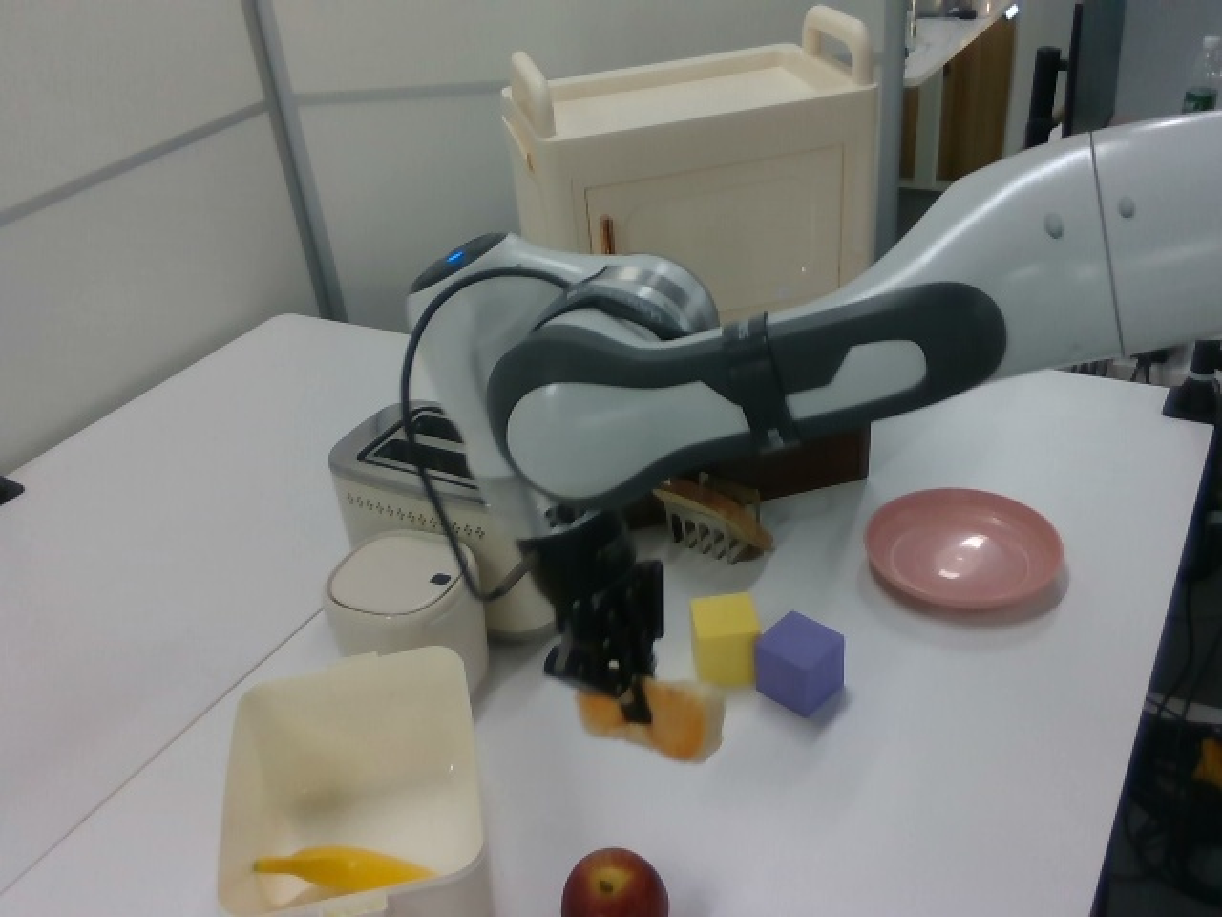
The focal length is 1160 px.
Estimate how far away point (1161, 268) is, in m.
0.52
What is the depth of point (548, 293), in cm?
67.0
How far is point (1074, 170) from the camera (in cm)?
53.9
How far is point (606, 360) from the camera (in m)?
0.57
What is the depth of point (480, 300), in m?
0.67
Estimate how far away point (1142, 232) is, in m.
0.52
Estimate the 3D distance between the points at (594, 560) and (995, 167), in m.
0.34
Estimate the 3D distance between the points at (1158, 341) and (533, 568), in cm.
39.4
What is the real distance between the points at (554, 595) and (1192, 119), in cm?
45.2
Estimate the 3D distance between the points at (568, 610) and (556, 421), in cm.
22.3
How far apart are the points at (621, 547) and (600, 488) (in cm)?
17.2
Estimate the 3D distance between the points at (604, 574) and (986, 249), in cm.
32.8
